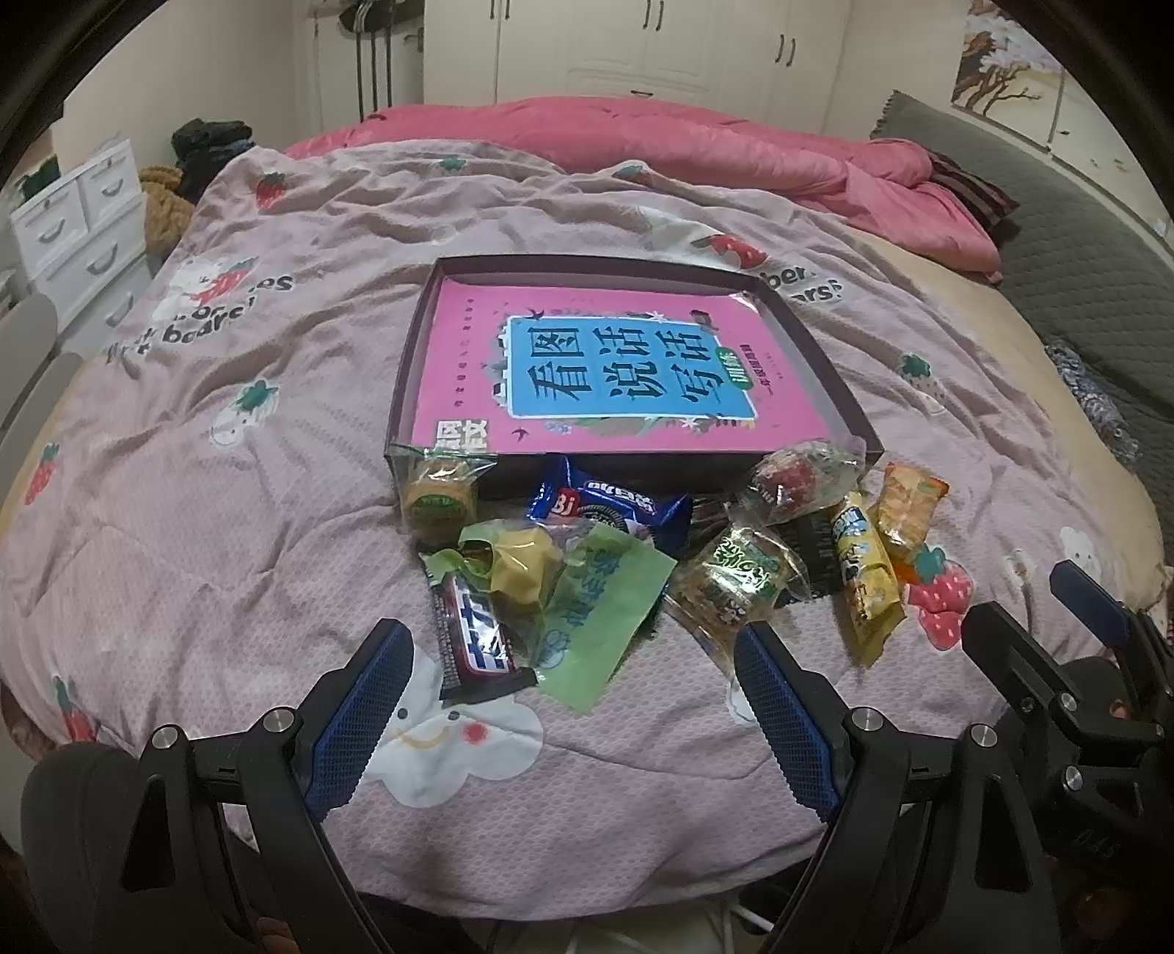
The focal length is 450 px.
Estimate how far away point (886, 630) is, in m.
0.17
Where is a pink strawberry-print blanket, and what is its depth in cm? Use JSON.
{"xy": [210, 548], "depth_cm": 19.1}
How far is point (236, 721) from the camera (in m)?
0.15
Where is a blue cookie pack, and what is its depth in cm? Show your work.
Pixel: (569, 494)
Edges: (541, 485), (690, 524)
Apparent size = √((690 − 541)² + (524 − 485)²) = 154 px
Physical size ≈ 7.2 cm
Distance from the camera = focal length × physical size ÷ apparent size = 450 × 7.2 ÷ 154 = 21.0 cm
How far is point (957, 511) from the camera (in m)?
0.24
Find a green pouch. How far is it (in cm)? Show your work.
Pixel: (613, 577)
Edges: (544, 691), (635, 537)
Apparent size = √((635 − 544)² + (691 − 537)²) = 179 px
Physical size ≈ 7.8 cm
Distance from the camera = focal length × physical size ÷ apparent size = 450 × 7.8 ÷ 179 = 19.6 cm
